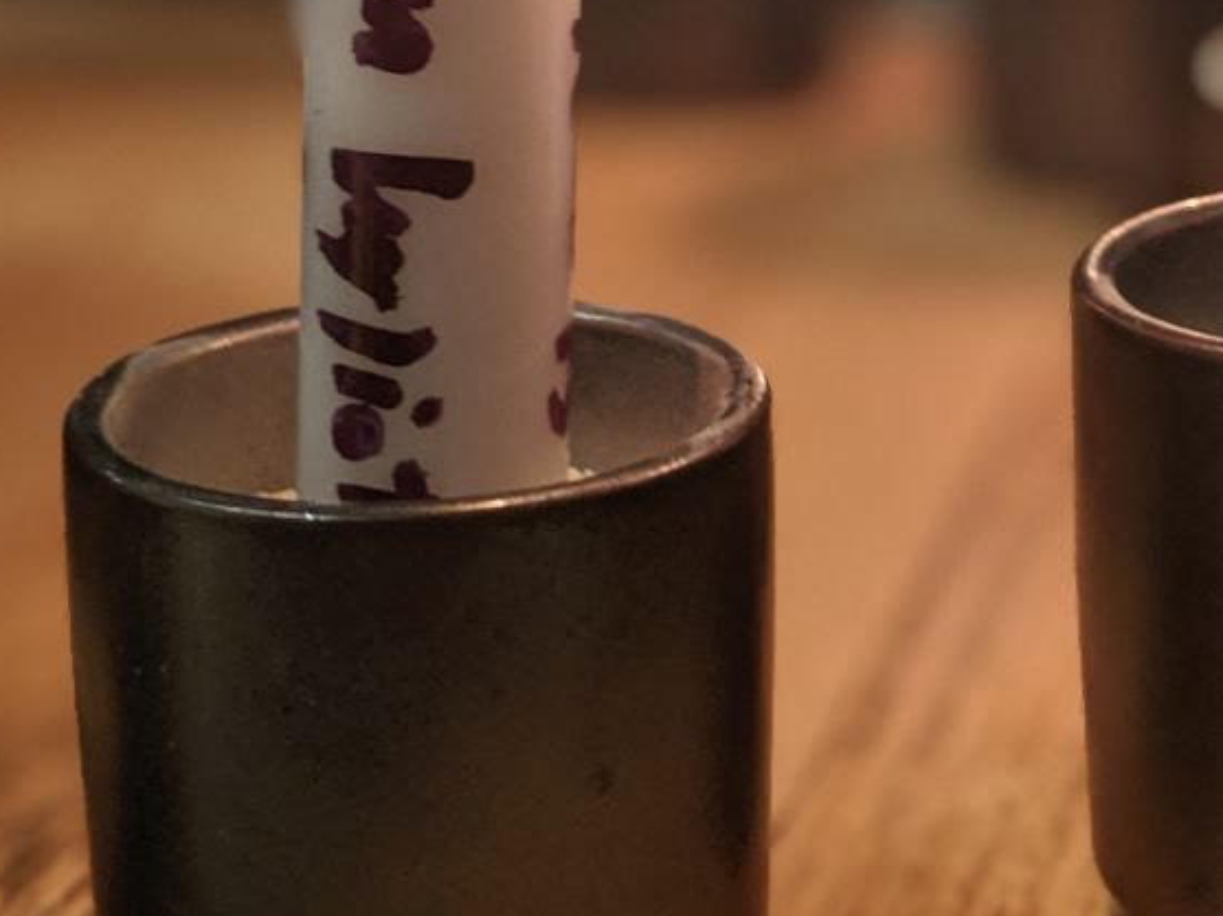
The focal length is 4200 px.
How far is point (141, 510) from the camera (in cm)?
31.3
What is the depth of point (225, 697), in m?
0.312
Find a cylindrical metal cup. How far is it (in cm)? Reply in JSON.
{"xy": [420, 776], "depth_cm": 31.1}
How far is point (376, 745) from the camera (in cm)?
31.1
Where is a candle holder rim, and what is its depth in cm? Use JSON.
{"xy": [411, 512], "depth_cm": 30.8}
